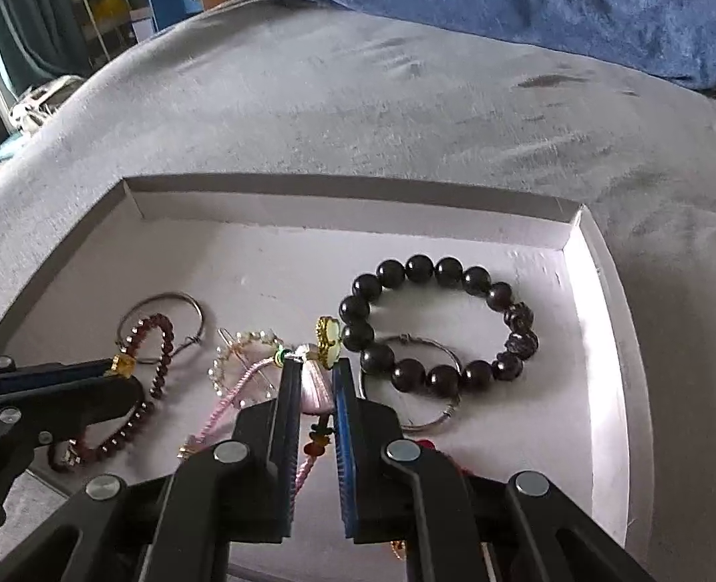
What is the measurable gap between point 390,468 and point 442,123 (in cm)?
32.4

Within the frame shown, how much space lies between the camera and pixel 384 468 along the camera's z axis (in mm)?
80

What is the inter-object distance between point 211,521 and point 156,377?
5.25 inches

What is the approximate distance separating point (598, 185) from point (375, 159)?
0.179 m

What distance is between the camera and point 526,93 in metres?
0.384

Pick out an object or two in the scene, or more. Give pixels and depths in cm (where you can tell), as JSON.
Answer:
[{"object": "black bead bracelet", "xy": [441, 317]}, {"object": "white jewelry tray", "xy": [595, 304], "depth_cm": 17.5}, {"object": "pale pendant", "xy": [328, 337], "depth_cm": 13.5}, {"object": "dark red bead bracelet", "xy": [147, 364]}, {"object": "pink cord necklace", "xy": [244, 391]}]

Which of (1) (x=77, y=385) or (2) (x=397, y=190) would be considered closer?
(1) (x=77, y=385)

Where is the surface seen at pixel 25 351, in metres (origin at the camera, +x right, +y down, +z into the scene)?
(-0.180, 0.036, 0.169)

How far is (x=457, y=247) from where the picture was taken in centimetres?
22.5

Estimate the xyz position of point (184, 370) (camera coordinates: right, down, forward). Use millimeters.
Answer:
(-83, 39, 183)

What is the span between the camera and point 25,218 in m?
0.277

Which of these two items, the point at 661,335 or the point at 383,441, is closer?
the point at 383,441

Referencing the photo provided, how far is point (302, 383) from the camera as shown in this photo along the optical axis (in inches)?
4.48

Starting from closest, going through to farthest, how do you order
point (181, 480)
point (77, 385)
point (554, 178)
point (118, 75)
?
point (181, 480), point (77, 385), point (554, 178), point (118, 75)

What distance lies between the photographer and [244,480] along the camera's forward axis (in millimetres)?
75

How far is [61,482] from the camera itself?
5.40 inches

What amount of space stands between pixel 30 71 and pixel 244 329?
6.388 ft

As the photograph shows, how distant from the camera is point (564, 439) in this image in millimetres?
152
